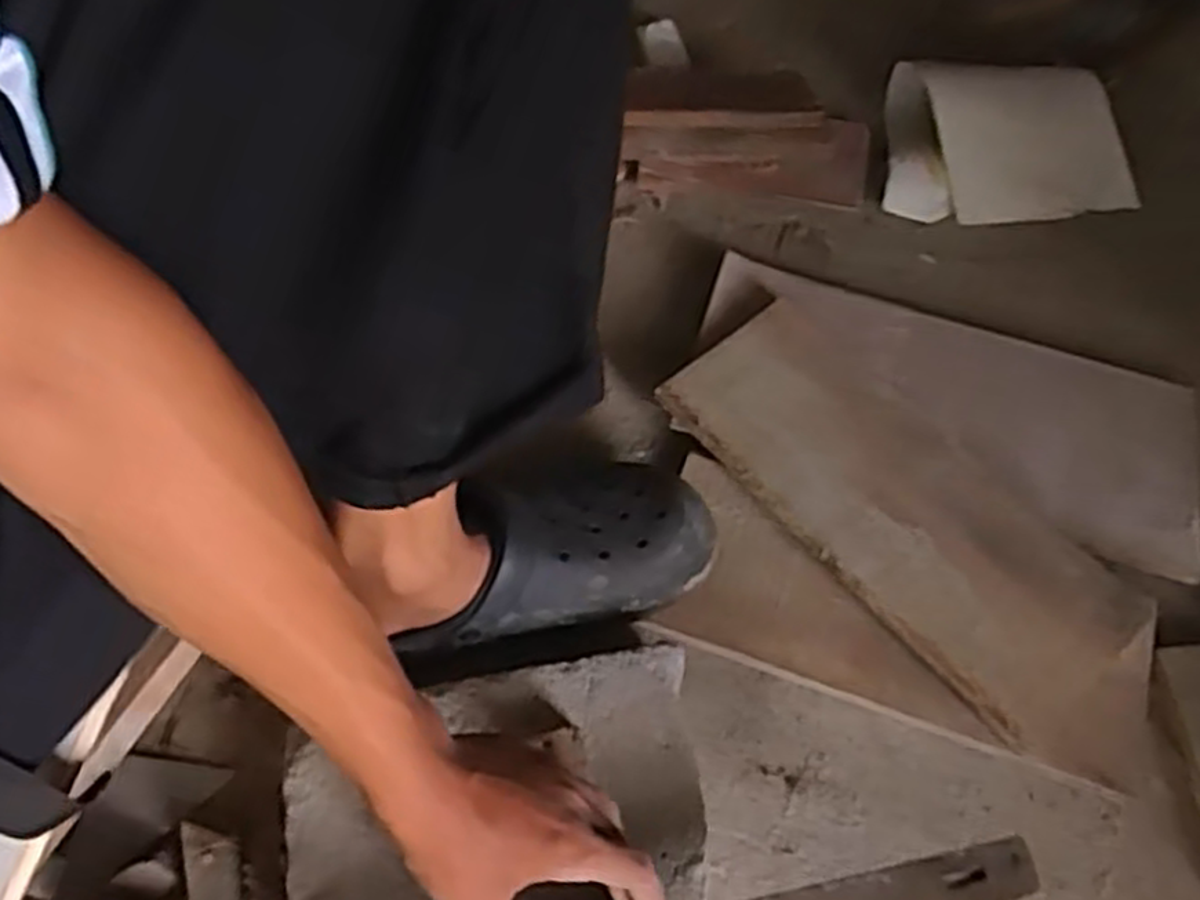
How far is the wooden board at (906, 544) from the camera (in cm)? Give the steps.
Edge pixels: (683, 367), (1142, 742)
True span: about 42.8 cm
Apparent span = sqrt((1142 - 683)^2 + (742 - 367)^2) = 593 px
Focal length: about 960 px
Depth = focal length * true span / apparent span = 960 * 42.8 / 593 = 69.3 cm
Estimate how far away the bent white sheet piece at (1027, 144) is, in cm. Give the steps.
Edge pixels: (882, 197), (1140, 202)
True span: about 23.8 cm
Apparent span = sqrt((1140 - 882)^2 + (202 - 197)^2) = 258 px
Depth = focal length * true span / apparent span = 960 * 23.8 / 258 = 88.6 cm
